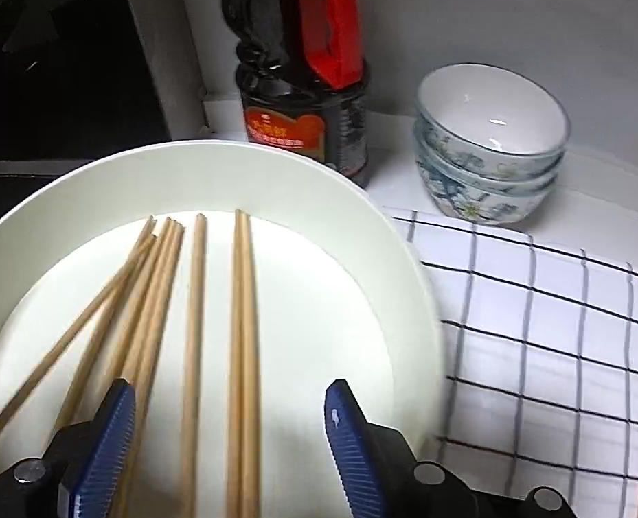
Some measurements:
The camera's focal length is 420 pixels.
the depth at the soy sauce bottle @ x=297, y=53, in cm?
25.8 cm
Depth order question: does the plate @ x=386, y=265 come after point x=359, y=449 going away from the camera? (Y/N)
Y
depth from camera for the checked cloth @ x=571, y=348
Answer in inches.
10.0 in
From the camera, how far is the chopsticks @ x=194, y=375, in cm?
21.8 cm
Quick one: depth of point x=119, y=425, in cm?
9.3 cm
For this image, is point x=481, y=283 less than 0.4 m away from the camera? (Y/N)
Y
